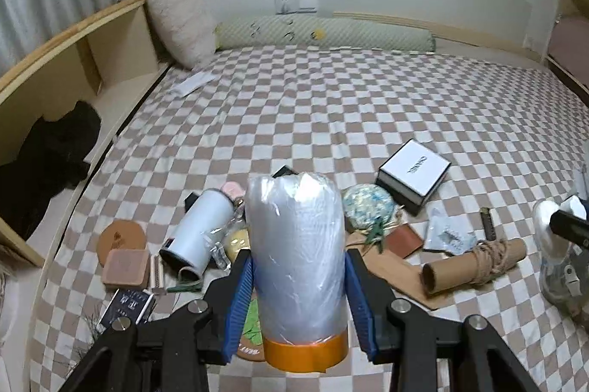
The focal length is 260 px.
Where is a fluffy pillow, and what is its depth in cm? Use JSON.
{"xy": [181, 18], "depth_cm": 63.4}
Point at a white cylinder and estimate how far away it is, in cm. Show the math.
Location: (295, 219)
Opposite edges: (253, 263), (343, 252)
Size in the image = √((343 - 253)² + (263 - 252)²) = 91 px
True size ≈ 3.7 cm
Distance = focal length · true size / size in the image = 260 · 3.7 / 91 = 10.6 cm
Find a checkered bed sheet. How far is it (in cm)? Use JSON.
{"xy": [333, 113], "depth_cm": 60.1}
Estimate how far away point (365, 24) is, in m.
0.86
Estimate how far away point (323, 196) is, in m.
0.10
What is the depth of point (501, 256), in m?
0.28
